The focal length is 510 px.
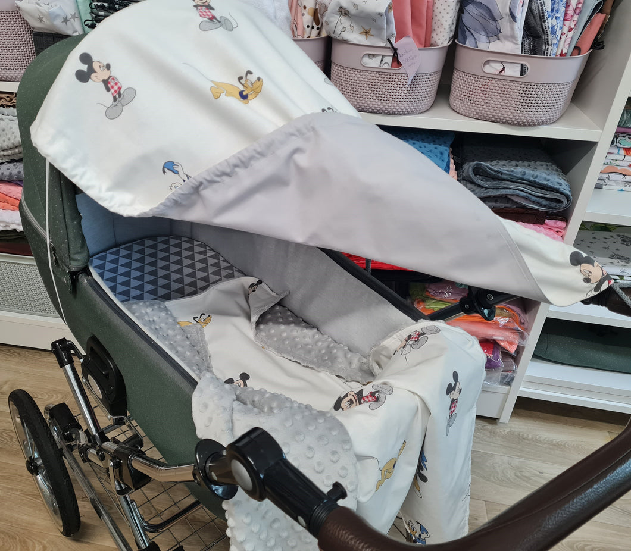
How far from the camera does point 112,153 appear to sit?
676mm

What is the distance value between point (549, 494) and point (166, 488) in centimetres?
105

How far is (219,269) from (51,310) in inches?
26.2

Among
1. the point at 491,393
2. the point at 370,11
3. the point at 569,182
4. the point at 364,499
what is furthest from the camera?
the point at 491,393

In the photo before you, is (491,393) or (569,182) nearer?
(569,182)

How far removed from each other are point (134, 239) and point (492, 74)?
2.86 ft

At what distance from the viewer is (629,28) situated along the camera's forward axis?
1.00 m

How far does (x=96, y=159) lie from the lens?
680 mm

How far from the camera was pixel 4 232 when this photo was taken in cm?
139

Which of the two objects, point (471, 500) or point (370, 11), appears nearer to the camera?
point (370, 11)

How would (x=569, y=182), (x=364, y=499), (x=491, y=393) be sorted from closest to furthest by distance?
(x=364, y=499), (x=569, y=182), (x=491, y=393)

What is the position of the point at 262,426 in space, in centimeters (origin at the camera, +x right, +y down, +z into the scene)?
(-6, 18, 60)

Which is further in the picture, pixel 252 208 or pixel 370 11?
pixel 370 11

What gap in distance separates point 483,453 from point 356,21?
3.66ft

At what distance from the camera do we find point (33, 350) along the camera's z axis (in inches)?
63.8

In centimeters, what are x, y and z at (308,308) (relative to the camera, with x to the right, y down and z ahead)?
(-1, 7, 105)

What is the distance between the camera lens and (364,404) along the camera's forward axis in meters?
0.63

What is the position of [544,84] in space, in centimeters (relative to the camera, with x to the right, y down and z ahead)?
(46, -39, 104)

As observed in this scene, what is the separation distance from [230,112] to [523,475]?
1.18 meters

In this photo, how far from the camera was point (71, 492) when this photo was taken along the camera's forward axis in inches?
41.3

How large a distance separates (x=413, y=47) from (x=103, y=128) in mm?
658

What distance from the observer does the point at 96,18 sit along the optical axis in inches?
44.4

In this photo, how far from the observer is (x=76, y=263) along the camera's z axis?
79 cm
